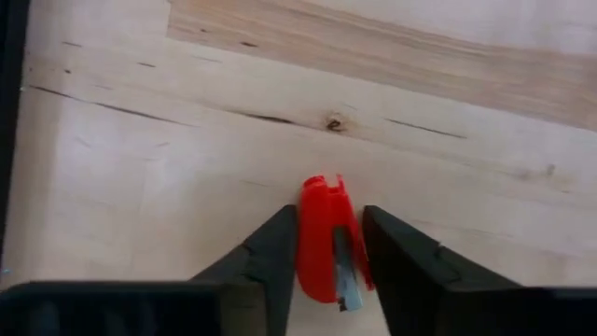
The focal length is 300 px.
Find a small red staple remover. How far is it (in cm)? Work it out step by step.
Position in the image: (330, 250)
Endpoints: (311, 177), (342, 310)
Size in pixels = sqrt((342 - 311)^2 + (310 - 177)^2) = 137 px
True size ≈ 4.4 cm
Depth = focal length * true size / size in pixels = 300 * 4.4 / 137 = 9.6 cm
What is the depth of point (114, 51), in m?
0.105
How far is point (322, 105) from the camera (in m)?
0.102
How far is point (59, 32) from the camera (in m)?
0.105
